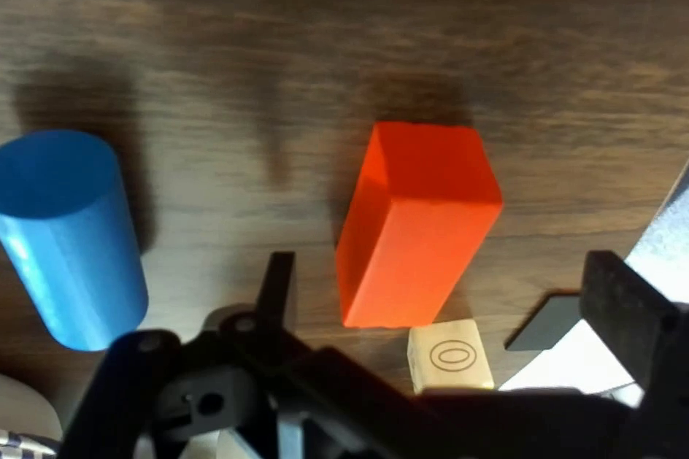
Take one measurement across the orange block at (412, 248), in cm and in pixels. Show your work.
Physical span ≈ 6.3 cm
Edge pixels: (388, 328), (450, 126)
Span in the image = √((450 - 388)² + (328 - 126)²) = 211 px
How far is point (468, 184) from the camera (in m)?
0.128
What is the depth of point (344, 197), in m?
0.164
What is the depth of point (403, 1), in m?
0.117
